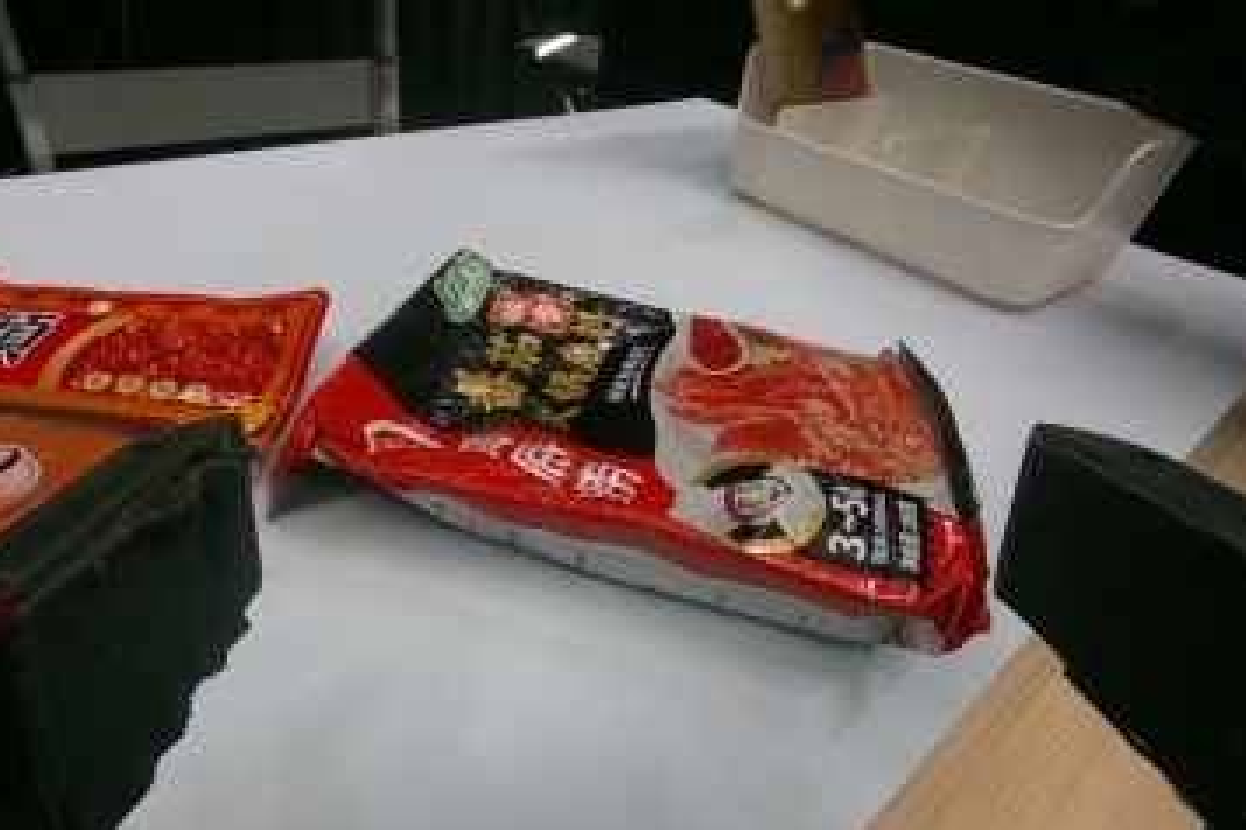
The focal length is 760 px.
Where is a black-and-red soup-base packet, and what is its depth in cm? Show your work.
Position in the image: (656, 450)
Edges: (345, 361), (976, 519)
Span in the image = sqrt((976 - 345)**2 + (519 - 361)**2) = 650 px
Actual span ~ 19.2 cm
Depth = focal length * actual span / span in the image = 760 * 19.2 / 650 = 22.4 cm
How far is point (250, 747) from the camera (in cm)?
17.0
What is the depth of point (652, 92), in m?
1.46
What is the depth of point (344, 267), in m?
0.37
